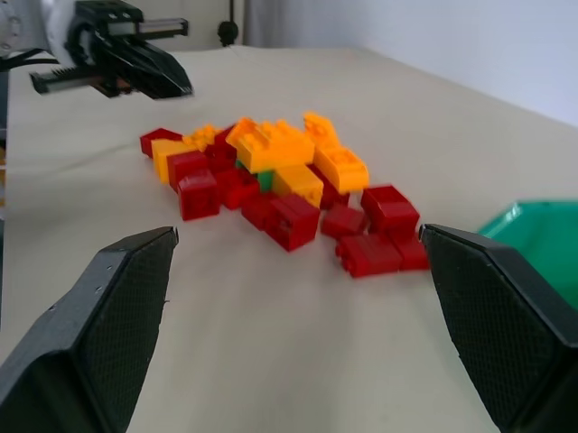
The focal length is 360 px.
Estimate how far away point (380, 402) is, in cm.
18.4
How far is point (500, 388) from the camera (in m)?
0.068
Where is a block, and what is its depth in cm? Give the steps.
Pixel: (366, 254)
Endpoints: (340, 258), (397, 250)
Apparent size = sqrt((397 - 340)^2 + (258 - 250)^2) = 58 px
Physical size ≈ 4.3 cm
Depth = focal length * physical size / apparent size = 360 * 4.3 / 58 = 26.7 cm
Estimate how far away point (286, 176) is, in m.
0.302
